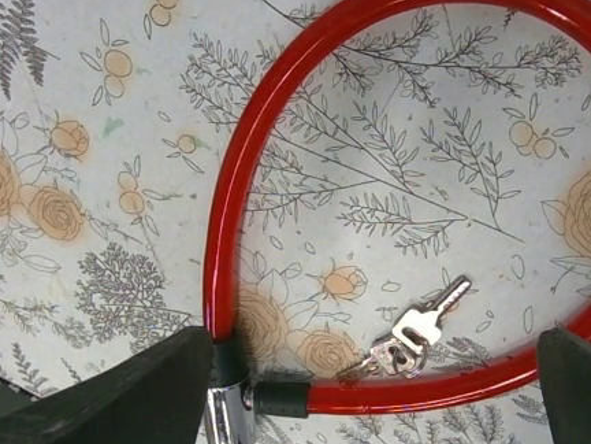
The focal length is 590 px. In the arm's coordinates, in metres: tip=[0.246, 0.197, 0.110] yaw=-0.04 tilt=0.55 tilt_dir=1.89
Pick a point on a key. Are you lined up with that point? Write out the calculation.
Key: pixel (417, 324)
Going straight down, the gripper lands at: (430, 221)
Offset right in the picture ≈ -0.004 m
Offset up in the picture ≈ -0.048 m
Picture right, in the arm's axes = (cos(yaw), sin(yaw)) = (cos(-0.04), sin(-0.04)) = (0.999, -0.040)
Picture up, in the arm's axes = (-sin(yaw), cos(yaw)) = (0.040, 0.999)
Move = offset right · picture right + offset up · picture up = -0.004 · (0.999, -0.040) + (-0.048) · (0.040, 0.999) = (-0.006, -0.048) m
Goal = tip + move = (0.246, 0.197) + (-0.006, -0.048) = (0.240, 0.149) m
Length of the move = √((-0.006)² + (-0.048)²) = 0.048 m
Lined up (within 0.02 m)? 0.048 ≥ 0.02, so no
